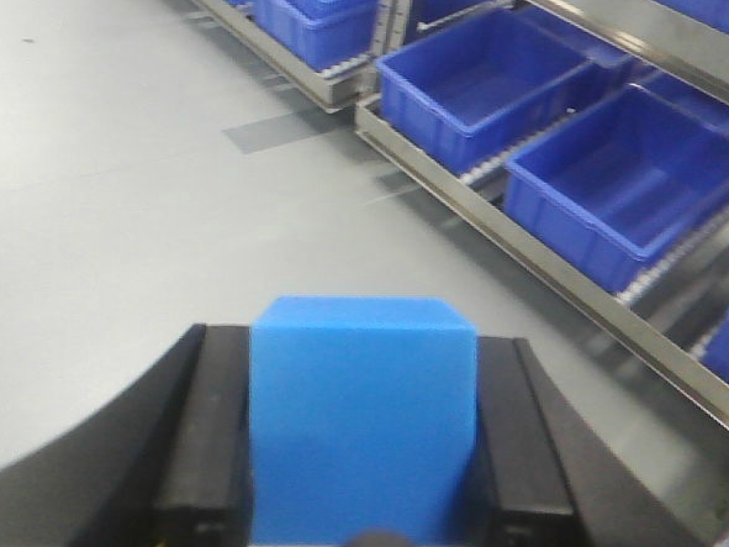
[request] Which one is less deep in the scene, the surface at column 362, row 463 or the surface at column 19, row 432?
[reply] surface at column 362, row 463
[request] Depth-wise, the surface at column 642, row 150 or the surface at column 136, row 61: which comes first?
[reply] surface at column 642, row 150
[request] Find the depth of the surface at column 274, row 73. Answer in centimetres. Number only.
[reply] 208.0
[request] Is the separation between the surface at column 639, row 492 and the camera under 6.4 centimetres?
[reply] no
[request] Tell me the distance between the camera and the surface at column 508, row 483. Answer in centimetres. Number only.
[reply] 8.8
